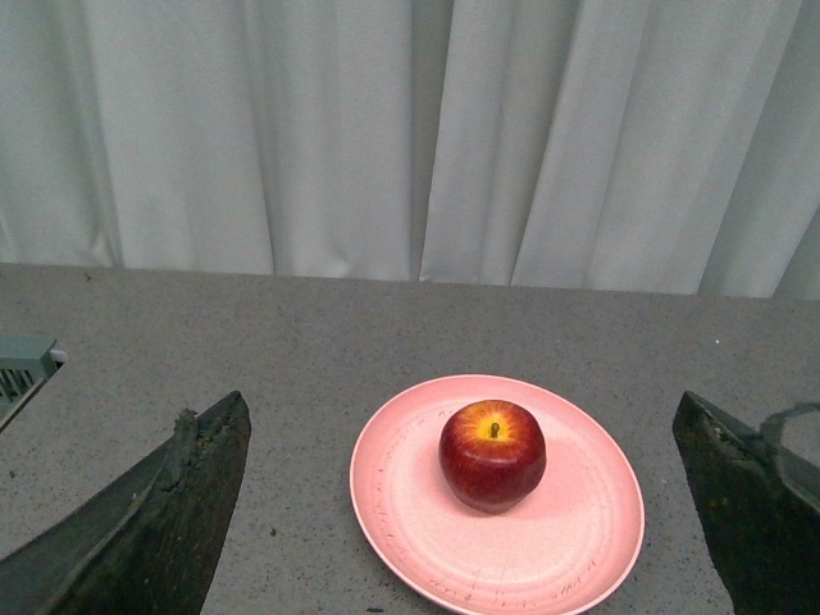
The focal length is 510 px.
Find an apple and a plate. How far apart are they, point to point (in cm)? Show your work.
Apple: at (491, 445), depth ≈ 36.5 cm
Plate: at (551, 556), depth ≈ 36.8 cm
Offset in the image plane ≈ 9.3 cm
Depth offset = 36.8 - 36.5 = 0.3 cm
Straight-line distance = √(offset in the image plane² + depth offset²) = √(9.3² + 0.3²) = 9.3 cm
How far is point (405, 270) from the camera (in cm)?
70.3
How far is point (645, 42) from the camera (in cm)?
55.4
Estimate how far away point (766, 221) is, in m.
0.669
